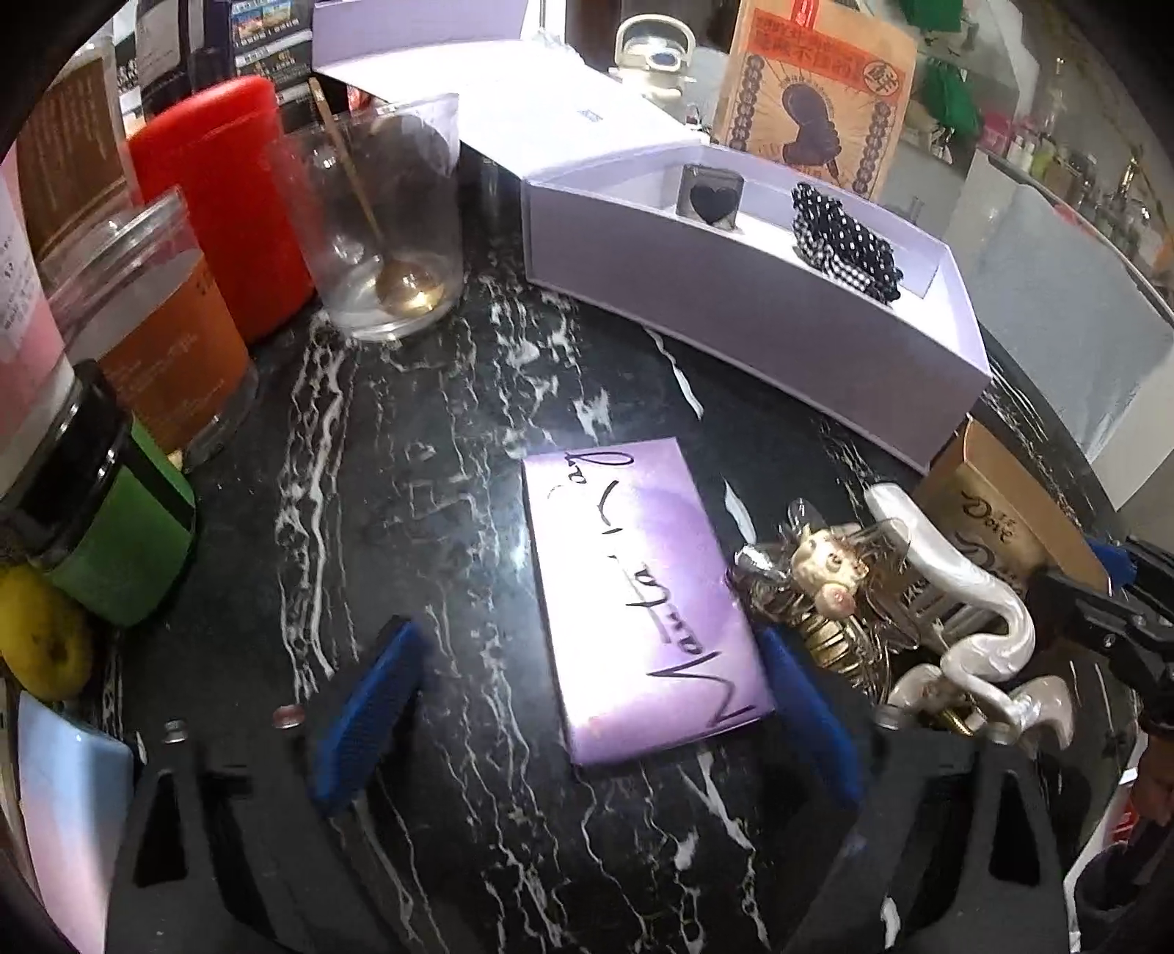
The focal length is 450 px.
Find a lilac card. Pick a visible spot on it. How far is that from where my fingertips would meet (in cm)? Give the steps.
Where the fingertips would meet: at (584, 614), depth: about 13.1 cm
Lilac card: at (658, 664), depth: about 10.0 cm
Ahead = object depth - fingertip depth = 10.0 - 13.1 = -3.1 cm
Right of the fingertips: about 1.7 cm
Down from the fingertips: about 0.5 cm
Total distance = sqrt(ahead^2 + right^2 + down^2) = sqrt((-3.1)^2 + 1.7^2 + 0.5^2) = 3.6 cm
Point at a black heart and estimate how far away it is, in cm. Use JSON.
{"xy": [711, 203], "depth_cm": 26.2}
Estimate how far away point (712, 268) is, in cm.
16.1
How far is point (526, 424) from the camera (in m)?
0.163
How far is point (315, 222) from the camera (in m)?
0.130
